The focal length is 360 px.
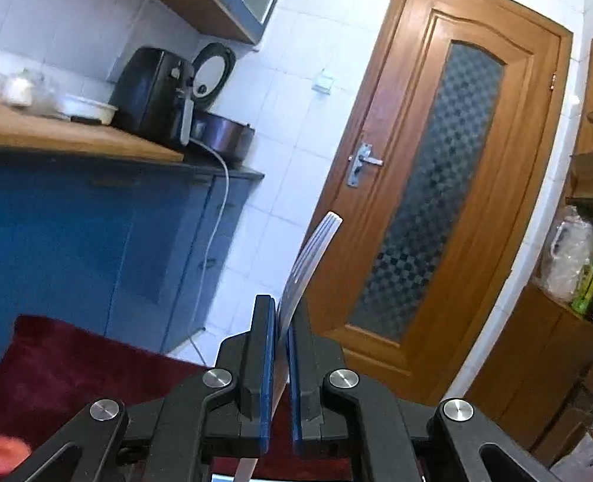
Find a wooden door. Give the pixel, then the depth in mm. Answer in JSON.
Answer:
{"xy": [440, 173], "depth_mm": 1357}

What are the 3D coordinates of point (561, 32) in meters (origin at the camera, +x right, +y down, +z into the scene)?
(1.227, -0.908, 1.127)

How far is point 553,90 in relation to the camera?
1.19 metres

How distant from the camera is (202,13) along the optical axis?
1157 mm

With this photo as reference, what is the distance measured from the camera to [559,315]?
91.9 centimetres

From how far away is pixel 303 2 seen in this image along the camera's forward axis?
1367 mm

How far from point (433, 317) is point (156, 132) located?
1266mm

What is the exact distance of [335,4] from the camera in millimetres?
1342

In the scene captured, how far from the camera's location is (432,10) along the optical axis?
1244 millimetres

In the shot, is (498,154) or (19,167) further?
(498,154)

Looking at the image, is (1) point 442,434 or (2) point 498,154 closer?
(1) point 442,434

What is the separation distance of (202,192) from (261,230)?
0.49m

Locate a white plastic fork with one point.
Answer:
(313,247)

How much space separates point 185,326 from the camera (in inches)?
56.49

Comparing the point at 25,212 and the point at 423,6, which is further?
the point at 423,6

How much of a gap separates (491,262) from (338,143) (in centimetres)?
80.7

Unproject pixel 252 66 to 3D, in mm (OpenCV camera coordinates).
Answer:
(-189, -758, 1454)

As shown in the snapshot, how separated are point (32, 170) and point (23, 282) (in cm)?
20.9

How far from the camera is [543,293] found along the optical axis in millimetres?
1066
